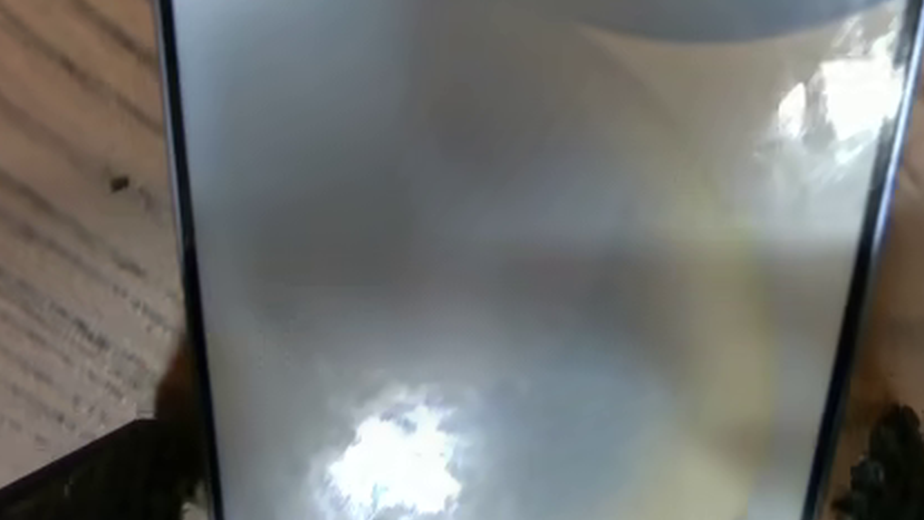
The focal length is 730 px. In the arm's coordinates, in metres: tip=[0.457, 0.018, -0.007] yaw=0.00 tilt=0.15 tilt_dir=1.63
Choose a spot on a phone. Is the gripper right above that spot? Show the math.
Phone: pixel (541, 27)
Where the gripper would land: (524, 465)
Offset right in the picture ≈ 0.001 m
Offset up in the picture ≈ 0.056 m
Picture right, in the arm's axes = (cos(yaw), sin(yaw)) = (cos(0.00), sin(0.00)) = (1.000, 0.000)
Picture up, in the arm's axes = (-sin(yaw), cos(yaw)) = (0.000, 1.000)
Move = offset right × picture right + offset up × picture up = 0.001 × (1.000, 0.000) + 0.056 × (0.000, 1.000) = (0.001, 0.056) m
Target = tip + move = (0.457, 0.018) + (0.001, 0.056) = (0.458, 0.074) m
Distance to move = √(0.001² + 0.056²) = 0.056 m
Lined up (within 0.02 m)? 0.056 ≥ 0.02, so no
